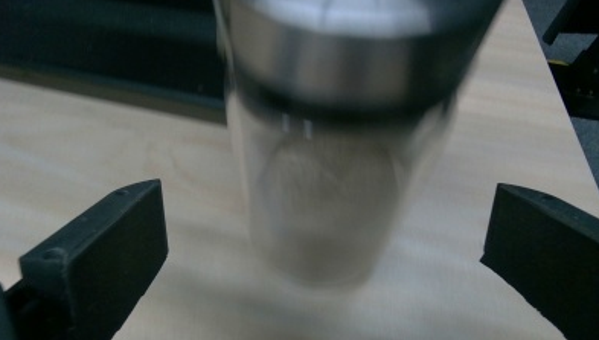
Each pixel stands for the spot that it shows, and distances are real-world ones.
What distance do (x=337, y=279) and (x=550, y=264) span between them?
0.094 m

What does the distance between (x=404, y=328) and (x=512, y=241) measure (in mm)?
83

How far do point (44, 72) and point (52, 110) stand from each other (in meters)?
0.026

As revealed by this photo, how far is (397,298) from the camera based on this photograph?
158 mm

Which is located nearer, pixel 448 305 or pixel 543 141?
pixel 448 305

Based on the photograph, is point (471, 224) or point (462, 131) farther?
point (462, 131)

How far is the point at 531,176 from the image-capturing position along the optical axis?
0.212 meters

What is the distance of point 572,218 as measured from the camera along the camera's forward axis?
0.075m

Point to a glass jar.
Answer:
(337, 139)

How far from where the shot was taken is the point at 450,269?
169 millimetres

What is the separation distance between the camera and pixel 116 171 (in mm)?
186

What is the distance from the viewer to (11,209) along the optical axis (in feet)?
0.543

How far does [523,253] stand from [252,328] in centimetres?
10.8

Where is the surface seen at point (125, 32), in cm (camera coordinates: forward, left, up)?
(24.3, 13.0, 10.3)

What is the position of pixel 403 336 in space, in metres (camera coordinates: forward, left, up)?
(0.147, -0.046, -0.073)

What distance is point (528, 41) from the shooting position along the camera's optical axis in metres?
0.323

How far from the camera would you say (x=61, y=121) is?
20.5cm

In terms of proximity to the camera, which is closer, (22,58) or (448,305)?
(448,305)
